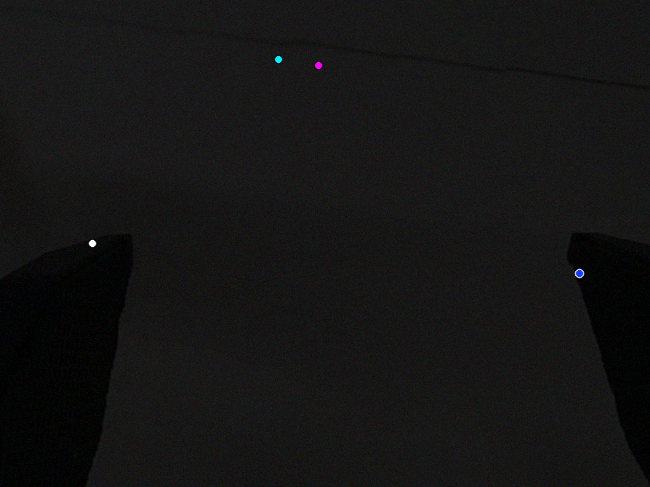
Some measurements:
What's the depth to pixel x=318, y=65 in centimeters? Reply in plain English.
Approximately 33.9 cm.
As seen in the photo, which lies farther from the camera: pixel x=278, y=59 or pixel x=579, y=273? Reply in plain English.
I'd go with pixel x=278, y=59.
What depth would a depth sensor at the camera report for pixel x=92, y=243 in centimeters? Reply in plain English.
9.4 cm.
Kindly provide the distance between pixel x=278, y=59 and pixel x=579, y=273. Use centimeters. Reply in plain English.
Straight line: 27.1 cm.
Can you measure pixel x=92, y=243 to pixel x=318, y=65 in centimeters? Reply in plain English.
It comes to 26.4 cm.
